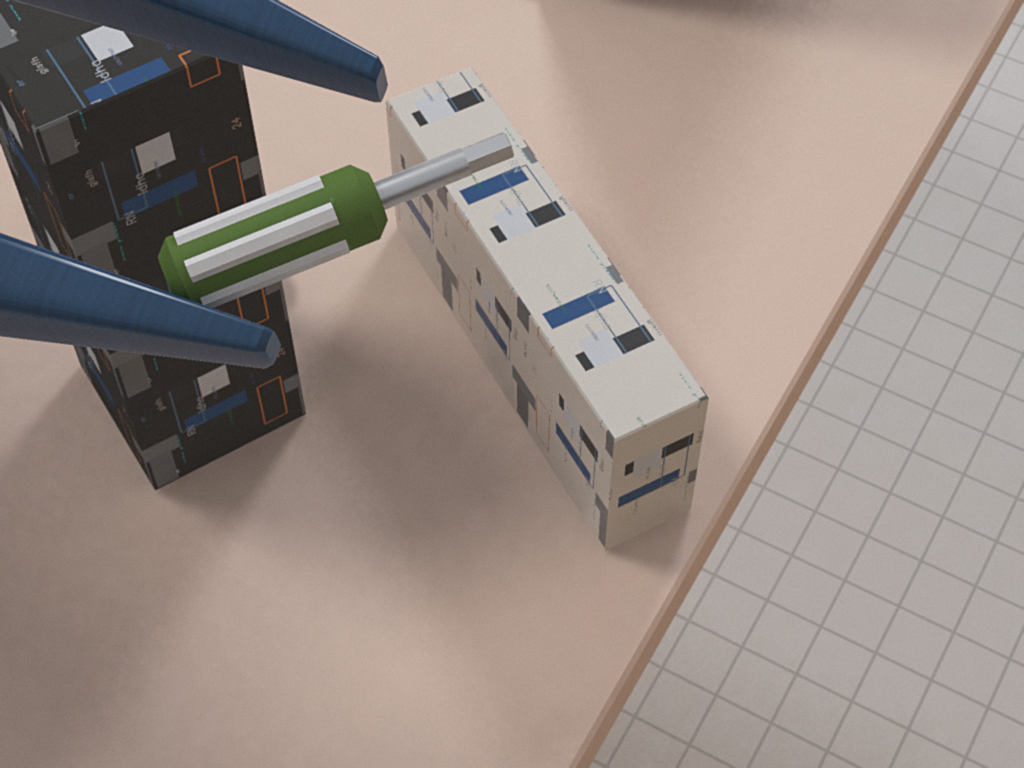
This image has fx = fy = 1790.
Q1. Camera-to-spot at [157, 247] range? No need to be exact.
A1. That's 60 centimeters.

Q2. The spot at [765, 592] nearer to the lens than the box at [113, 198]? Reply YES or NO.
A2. NO

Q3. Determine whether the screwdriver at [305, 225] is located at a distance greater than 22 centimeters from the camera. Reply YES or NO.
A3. YES

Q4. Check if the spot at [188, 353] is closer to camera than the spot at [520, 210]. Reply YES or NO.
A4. YES

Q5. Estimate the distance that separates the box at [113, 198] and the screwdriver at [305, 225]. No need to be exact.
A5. That's roughly 22 centimeters.

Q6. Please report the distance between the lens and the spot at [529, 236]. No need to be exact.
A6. 67 centimeters, roughly.

